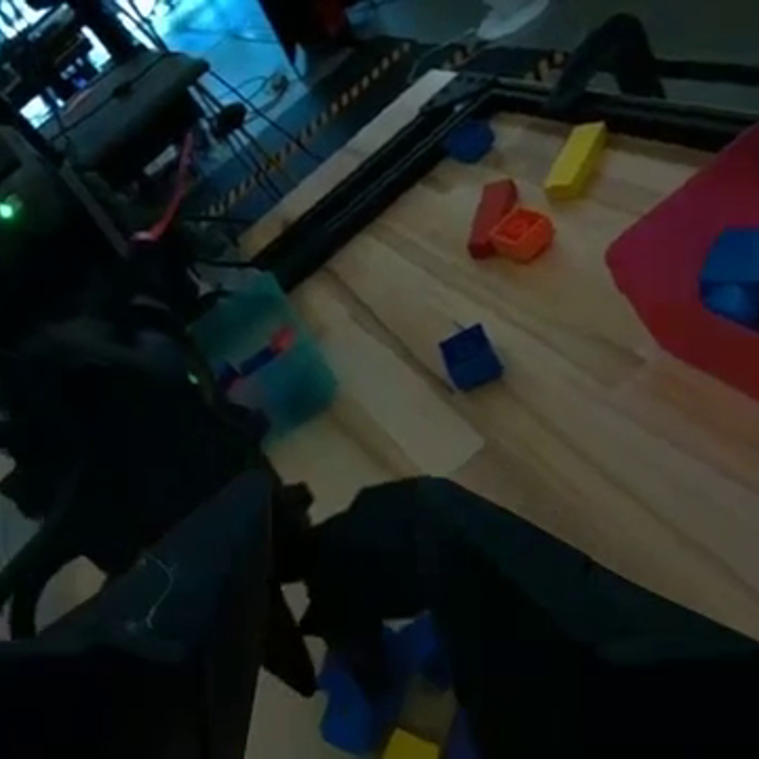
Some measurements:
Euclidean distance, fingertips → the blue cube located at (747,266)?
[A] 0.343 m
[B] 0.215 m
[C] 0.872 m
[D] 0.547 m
A
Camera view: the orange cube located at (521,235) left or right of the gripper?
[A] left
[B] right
B
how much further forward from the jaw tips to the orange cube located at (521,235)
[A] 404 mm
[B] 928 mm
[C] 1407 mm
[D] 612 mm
A
